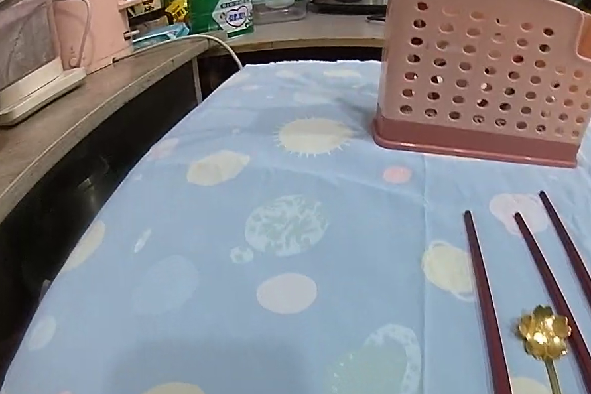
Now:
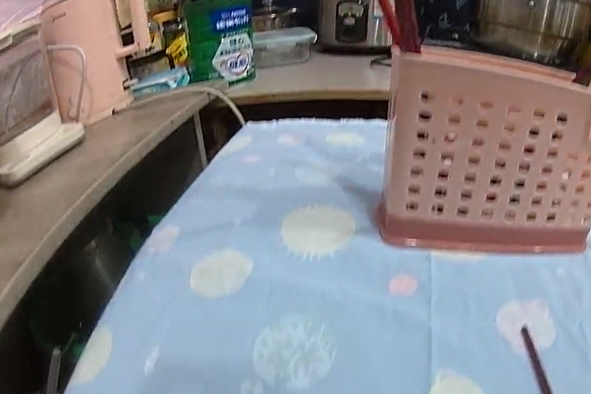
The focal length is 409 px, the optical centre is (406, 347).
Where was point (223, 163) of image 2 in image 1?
[222, 93]
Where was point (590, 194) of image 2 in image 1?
[578, 108]
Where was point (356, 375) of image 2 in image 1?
[349, 242]
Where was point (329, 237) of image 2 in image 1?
[325, 139]
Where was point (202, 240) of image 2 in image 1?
[201, 147]
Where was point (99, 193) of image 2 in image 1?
[101, 116]
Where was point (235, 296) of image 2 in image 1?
[231, 185]
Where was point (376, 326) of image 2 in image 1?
[370, 205]
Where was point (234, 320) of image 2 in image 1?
[228, 203]
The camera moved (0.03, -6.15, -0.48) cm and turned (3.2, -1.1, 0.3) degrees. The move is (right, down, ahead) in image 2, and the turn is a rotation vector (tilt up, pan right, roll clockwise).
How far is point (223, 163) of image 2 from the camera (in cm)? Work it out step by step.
In image 1: (222, 93)
Lens distortion: too large to triangulate
Depth ≈ 38.3 cm
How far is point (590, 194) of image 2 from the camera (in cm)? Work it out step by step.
In image 1: (578, 108)
Lens distortion: too large to triangulate
Depth ≈ 29.0 cm
